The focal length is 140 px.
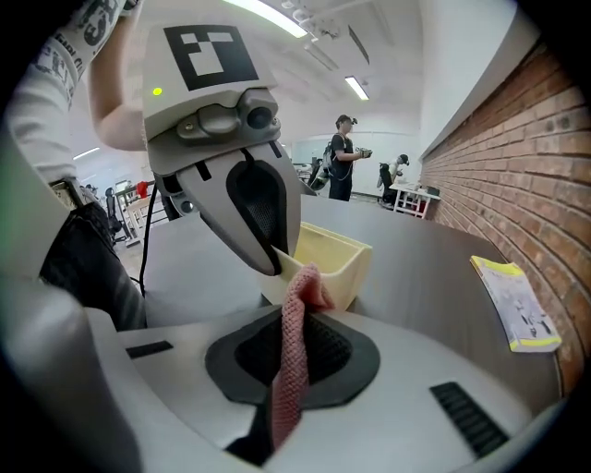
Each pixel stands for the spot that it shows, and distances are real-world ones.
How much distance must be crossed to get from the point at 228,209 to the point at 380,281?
9.68 inches

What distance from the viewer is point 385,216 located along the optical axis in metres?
0.494

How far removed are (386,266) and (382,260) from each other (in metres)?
0.018

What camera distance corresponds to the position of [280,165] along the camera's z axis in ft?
0.402

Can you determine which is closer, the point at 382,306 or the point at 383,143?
the point at 382,306

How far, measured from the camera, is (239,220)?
10.4 cm

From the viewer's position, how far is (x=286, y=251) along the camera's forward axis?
0.123 m

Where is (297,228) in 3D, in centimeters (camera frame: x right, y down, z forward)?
(0.2, -0.5, 12.9)

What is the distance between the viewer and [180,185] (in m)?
0.085

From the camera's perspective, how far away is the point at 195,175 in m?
0.088

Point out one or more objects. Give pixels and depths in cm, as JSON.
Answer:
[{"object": "box", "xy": [331, 262], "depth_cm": 18.7}, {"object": "pink cloth", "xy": [294, 361], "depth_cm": 5.3}]

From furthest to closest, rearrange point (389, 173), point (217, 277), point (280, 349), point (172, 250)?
point (389, 173)
point (172, 250)
point (217, 277)
point (280, 349)

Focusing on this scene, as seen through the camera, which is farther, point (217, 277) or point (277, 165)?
point (217, 277)

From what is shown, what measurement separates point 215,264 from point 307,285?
0.252 m

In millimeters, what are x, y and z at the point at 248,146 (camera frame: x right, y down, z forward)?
(-42, -79, 108)

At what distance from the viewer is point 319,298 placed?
85 mm

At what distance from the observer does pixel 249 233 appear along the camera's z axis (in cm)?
10.7

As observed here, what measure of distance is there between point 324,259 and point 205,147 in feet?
0.616
